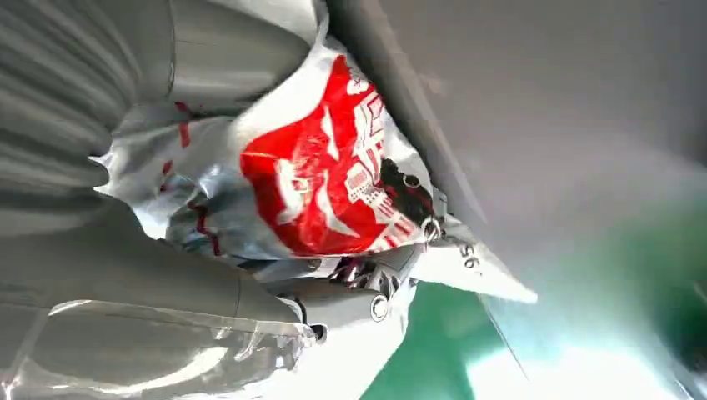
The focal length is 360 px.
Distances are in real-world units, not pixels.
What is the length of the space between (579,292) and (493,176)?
0.168m

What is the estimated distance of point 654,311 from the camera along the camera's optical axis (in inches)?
13.47

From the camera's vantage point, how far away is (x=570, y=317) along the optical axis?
1.084ft

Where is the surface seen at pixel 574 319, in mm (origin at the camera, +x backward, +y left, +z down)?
(-333, -205, 109)

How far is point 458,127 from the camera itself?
0.647 ft

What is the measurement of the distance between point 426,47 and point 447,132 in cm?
4.9

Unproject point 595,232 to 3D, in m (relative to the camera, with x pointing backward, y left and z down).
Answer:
(-0.264, -0.178, 0.022)

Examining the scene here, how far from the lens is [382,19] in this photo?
0.523 ft

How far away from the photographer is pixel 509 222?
246 millimetres

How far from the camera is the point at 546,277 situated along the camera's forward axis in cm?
28.9

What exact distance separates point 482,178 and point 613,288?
196 millimetres

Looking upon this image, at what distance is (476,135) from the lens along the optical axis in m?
0.202

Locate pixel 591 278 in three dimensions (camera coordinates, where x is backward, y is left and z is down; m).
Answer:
(-0.299, -0.199, 0.064)

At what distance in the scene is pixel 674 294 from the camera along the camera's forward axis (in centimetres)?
33.1

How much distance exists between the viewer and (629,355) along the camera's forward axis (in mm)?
386
